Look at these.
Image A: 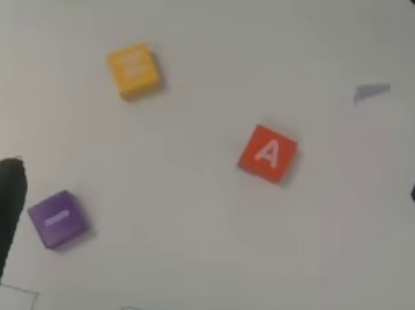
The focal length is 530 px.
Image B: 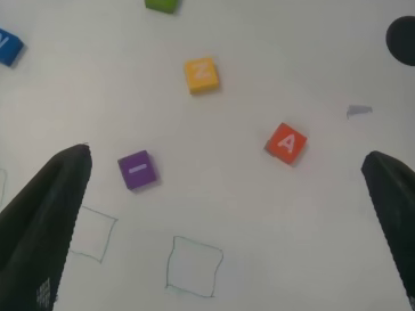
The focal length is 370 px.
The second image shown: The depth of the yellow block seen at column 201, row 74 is 14.6in.
